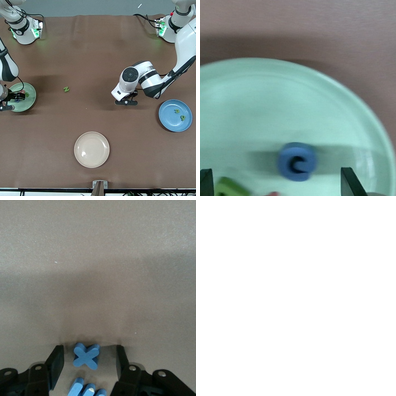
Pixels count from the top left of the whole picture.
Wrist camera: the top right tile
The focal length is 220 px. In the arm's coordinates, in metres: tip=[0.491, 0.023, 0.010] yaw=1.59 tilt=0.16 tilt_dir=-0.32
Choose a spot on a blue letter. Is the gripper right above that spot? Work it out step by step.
Blue letter: at (296, 161)
Going straight down, the gripper lands at: (277, 167)
Error right in the picture ≈ 0.015 m
Error up in the picture ≈ 0.005 m
Picture right, in the arm's axes = (cos(yaw), sin(yaw)) = (cos(1.59), sin(1.59)) = (-0.019, 1.000)
Picture up, in the arm's axes = (-sin(yaw), cos(yaw)) = (-1.000, -0.019)
Move = error right × picture right + error up × picture up = 0.015 × (-0.019, 1.000) + 0.005 × (-1.000, -0.019) = (-0.005, 0.015) m
Target = tip + move = (0.491, 0.023) + (-0.005, 0.015) = (0.486, 0.038) m
Distance to move = √((-0.005)² + 0.015²) = 0.016 m
Lined up (within 0.02 m)? 0.016 < 0.02, so yes
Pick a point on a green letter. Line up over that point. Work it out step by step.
Green letter: at (231, 195)
Going straight down, the gripper lands at: (277, 167)
Error right in the picture ≈ -0.040 m
Error up in the picture ≈ -0.027 m
Picture right, in the arm's axes = (cos(yaw), sin(yaw)) = (cos(1.59), sin(1.59)) = (-0.019, 1.000)
Picture up, in the arm's axes = (-sin(yaw), cos(yaw)) = (-1.000, -0.019)
Move = error right × picture right + error up × picture up = -0.040 × (-0.019, 1.000) + (-0.027) × (-1.000, -0.019) = (0.028, -0.039) m
Target = tip + move = (0.491, 0.023) + (0.028, -0.039) = (0.519, -0.016) m
Distance to move = √(0.028² + (-0.039)²) = 0.048 m
Lined up to begin with (within 0.02 m)? 0.048 ≥ 0.02, so no
